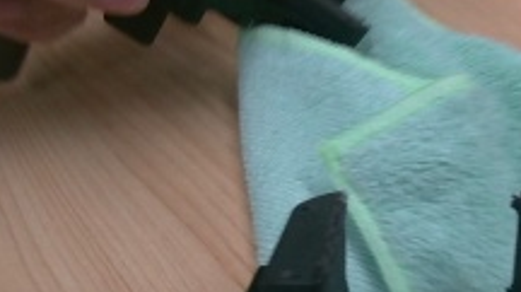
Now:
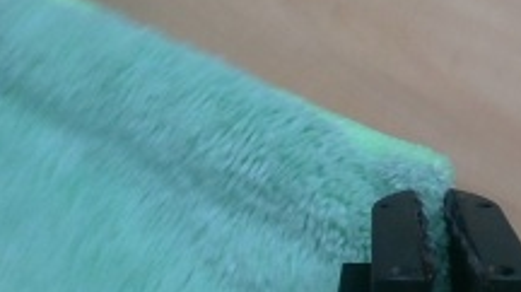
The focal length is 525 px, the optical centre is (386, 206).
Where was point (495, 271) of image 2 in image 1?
on the gripper
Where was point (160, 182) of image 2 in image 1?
out of view
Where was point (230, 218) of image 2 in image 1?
out of view
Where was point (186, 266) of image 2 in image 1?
out of view
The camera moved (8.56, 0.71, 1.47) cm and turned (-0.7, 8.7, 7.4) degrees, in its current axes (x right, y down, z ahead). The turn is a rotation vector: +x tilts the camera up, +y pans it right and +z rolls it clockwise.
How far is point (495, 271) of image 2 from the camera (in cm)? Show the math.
In image 1: it moves with the camera, so can't triangulate
Estimated depth ≈ 7.8 cm
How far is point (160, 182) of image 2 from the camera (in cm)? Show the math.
In image 1: out of view, so can't triangulate
Estimated depth ≈ 14.8 cm
